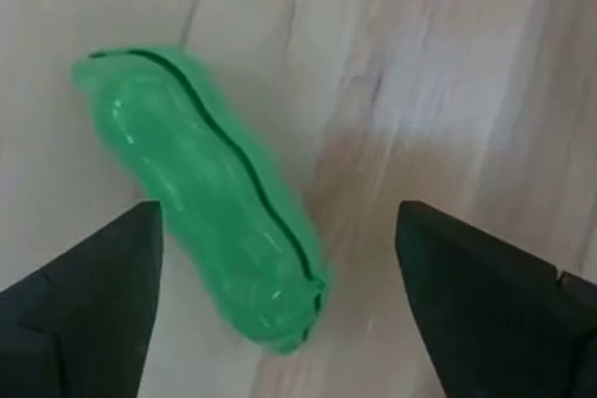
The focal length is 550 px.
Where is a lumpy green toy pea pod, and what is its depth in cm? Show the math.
Position in the image: (199, 164)
Opposite edges: (119, 49), (309, 330)
Size in pixels = √((309 − 119)² + (330 − 49)²) = 339 px
Physical size ≈ 8.4 cm
Depth = focal length × physical size / size in pixels = 550 × 8.4 / 339 = 13.6 cm
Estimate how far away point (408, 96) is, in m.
0.151
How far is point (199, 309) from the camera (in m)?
0.157
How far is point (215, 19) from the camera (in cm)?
15.3
